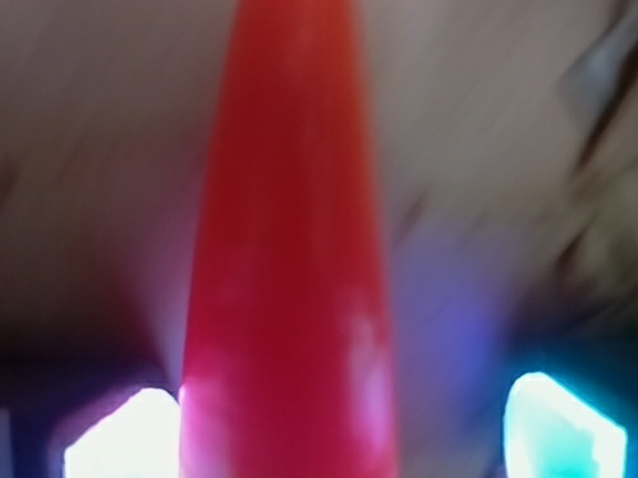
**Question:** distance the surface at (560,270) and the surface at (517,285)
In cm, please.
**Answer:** 0.8

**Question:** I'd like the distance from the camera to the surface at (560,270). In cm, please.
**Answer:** 7.0

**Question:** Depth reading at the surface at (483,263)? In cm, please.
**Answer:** 6.9

